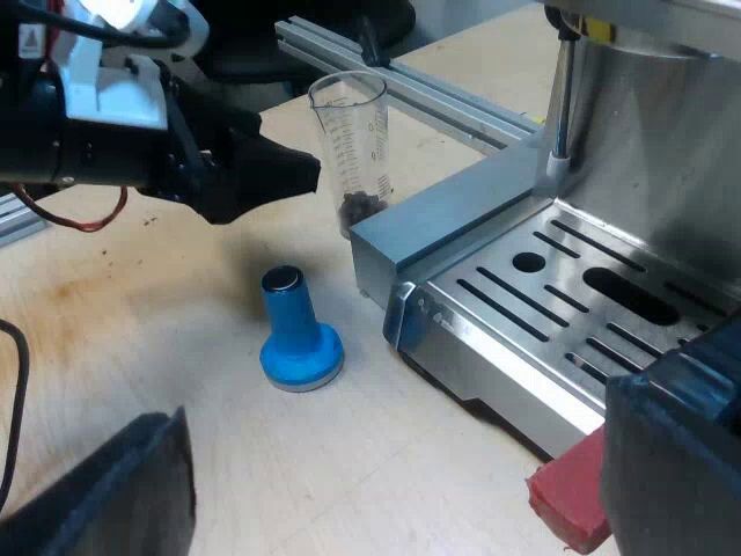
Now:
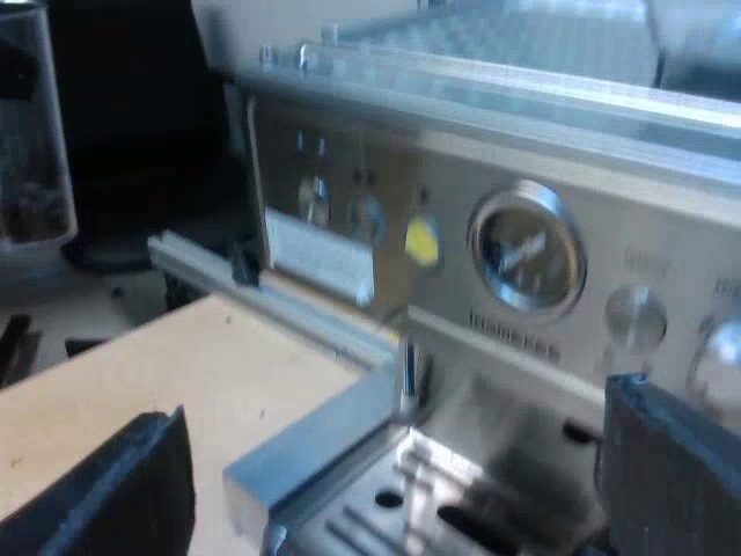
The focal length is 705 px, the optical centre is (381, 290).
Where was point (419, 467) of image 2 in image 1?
[565, 235]
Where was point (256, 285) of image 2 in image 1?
[387, 67]
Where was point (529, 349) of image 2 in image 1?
out of view
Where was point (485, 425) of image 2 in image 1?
[650, 185]
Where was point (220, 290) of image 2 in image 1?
[348, 71]
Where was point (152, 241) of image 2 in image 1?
[279, 24]
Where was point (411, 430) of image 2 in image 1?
[556, 201]
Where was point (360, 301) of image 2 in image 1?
out of view
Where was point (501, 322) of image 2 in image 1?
out of view
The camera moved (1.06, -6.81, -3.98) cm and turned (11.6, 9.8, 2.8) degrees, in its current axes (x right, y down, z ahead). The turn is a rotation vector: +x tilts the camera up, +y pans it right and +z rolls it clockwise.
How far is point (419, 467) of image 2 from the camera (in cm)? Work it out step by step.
In image 1: (565, 235)
Lens distortion: small
Corrected for the turn = (565, 235) rotated by (-11.6, -9.8, -2.8) degrees = (441, 372)
Parallax in y = 372 - 467 = -95 px
Pixels from centre = 372 - 290 = 82 px
Depth = (focal length * move down - pixels from centre * move ahead) / parallax = (705 * (-6.81) - 82 * (-3.98)) / (-95) = (-4801.05 - (-326.36)) / (-95) = -4474.69 / (-95) = 47.1 cm
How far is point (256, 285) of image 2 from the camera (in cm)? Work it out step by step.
In image 1: (387, 67)
Lens distortion: small
Corrected for the turn = (387, 67) rotated by (-11.6, -9.8, -2.8) degrees = (260, 218)
Parallax in y = 218 - 285 = -67 px
Pixels from centre = 218 - 290 = -72 px
Depth = (focal length * move down - pixels from centre * move ahead) / parallax = (705 * (-6.81) - (-72) * (-3.98)) / (-67) = (-4801.05 - 286.56) / (-67) = -5087.61 / (-67) = 75.9 cm
